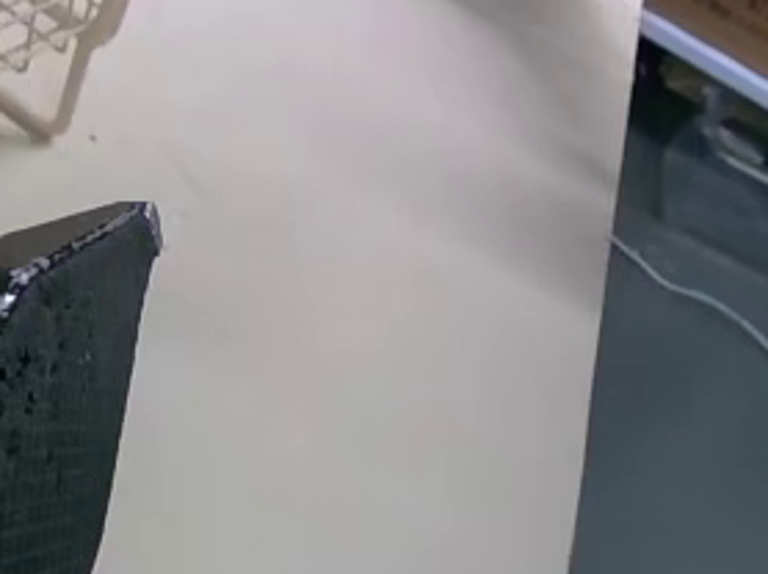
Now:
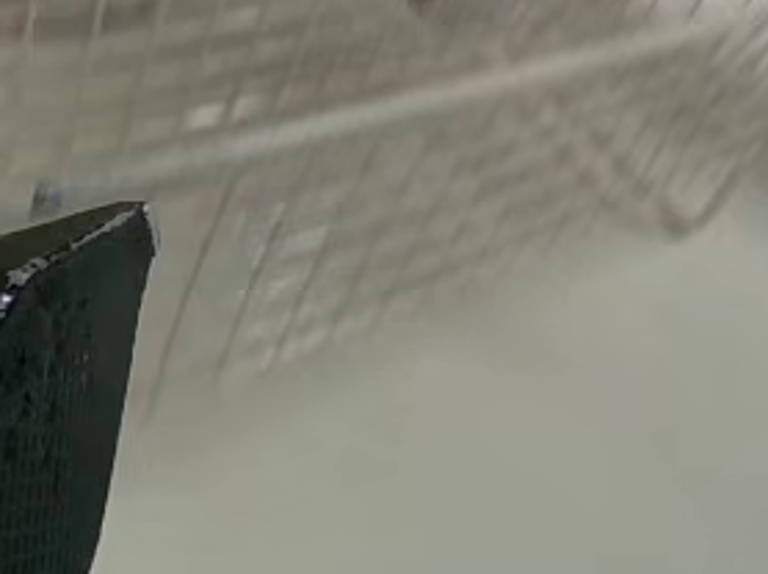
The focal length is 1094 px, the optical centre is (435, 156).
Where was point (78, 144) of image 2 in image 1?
out of view
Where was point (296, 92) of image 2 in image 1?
out of view
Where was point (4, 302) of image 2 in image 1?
on the gripper
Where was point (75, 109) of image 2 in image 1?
out of view
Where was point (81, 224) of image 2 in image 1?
on the gripper
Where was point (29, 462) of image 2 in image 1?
on the gripper
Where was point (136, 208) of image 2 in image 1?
on the gripper
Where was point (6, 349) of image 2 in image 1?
on the gripper
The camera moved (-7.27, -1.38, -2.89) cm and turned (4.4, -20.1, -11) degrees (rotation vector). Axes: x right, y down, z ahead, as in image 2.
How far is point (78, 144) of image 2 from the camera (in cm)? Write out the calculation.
In image 1: out of view, so can't triangulate
Estimated depth ≈ 25.3 cm
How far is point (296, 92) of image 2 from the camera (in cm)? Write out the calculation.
In image 1: out of view, so can't triangulate
Estimated depth ≈ 29.1 cm
